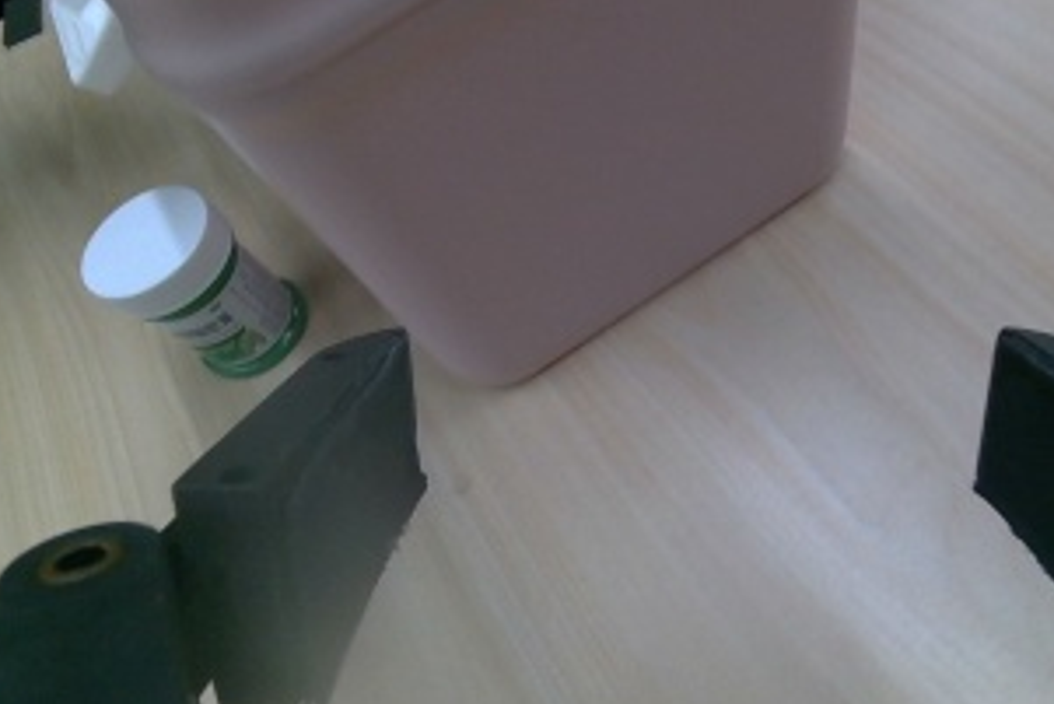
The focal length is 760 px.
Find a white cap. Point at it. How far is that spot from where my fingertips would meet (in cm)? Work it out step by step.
Where the fingertips would meet: pixel (689, 369), depth ≈ 11.2 cm
White cap: pixel (159, 246), depth ≈ 21.7 cm
Forward = object depth - fingertip depth = 21.7 - 11.2 = 10.5 cm
Right of the fingertips ≈ -14.4 cm
Down from the fingertips ≈ -2.9 cm
Total distance = √(forward² + right² + down²) = √(10.5² + (-14.4)² + (-2.9)²) = 18.1 cm
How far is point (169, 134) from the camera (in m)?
0.333
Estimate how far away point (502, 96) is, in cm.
15.4
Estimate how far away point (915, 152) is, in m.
0.245
